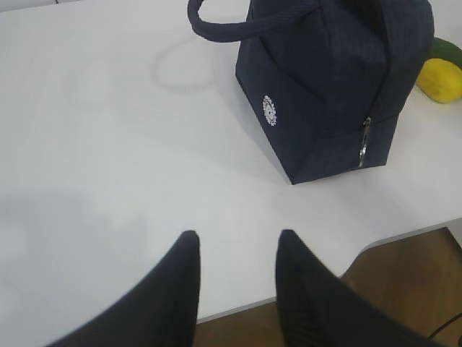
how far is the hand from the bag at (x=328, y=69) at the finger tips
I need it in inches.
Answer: approx. 8.6 inches
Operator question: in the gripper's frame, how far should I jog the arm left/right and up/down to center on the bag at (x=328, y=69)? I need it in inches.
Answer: right: 3.0 inches, up: 1.5 inches
